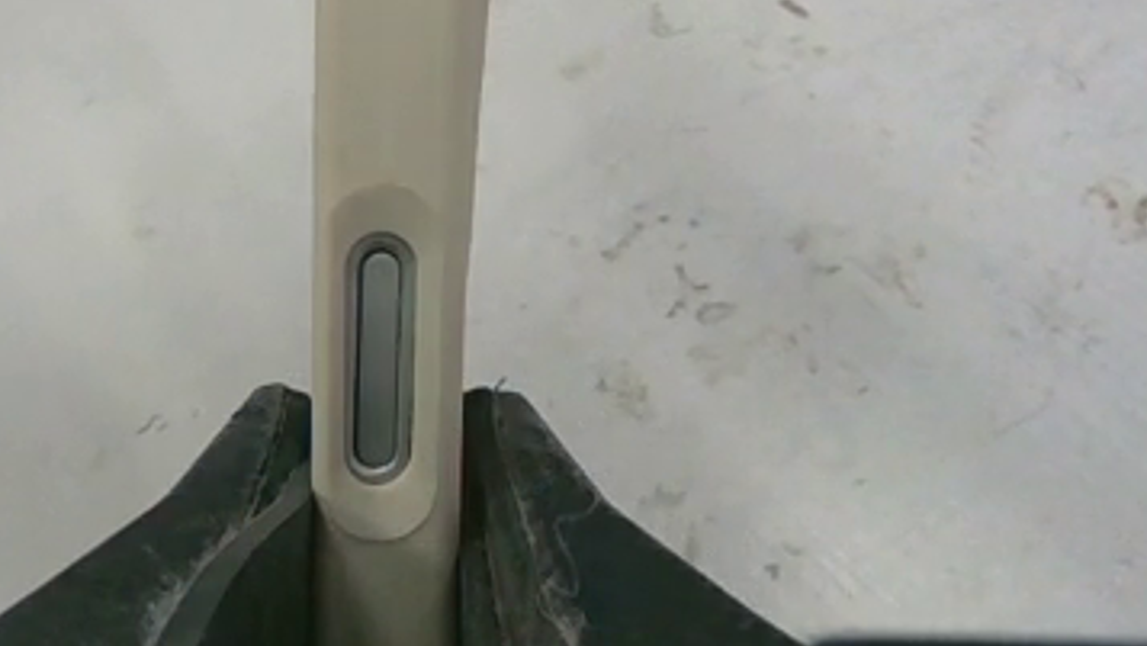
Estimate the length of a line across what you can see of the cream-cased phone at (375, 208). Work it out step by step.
Actual size: about 1.2 cm
Edges: (316, 206), (470, 212)
Apparent size = sqrt((470 - 316)^2 + (212 - 206)^2) = 154 px
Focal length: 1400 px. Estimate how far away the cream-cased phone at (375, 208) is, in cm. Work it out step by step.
Depth = focal length * actual size / apparent size = 1400 * 1.2 / 154 = 10.9 cm
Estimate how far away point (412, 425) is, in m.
0.106
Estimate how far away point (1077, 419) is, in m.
0.321
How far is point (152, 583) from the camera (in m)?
0.090
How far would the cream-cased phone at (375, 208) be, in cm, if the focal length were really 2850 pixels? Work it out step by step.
Depth = focal length * actual size / apparent size = 2850 * 1.2 / 154 = 22.2 cm
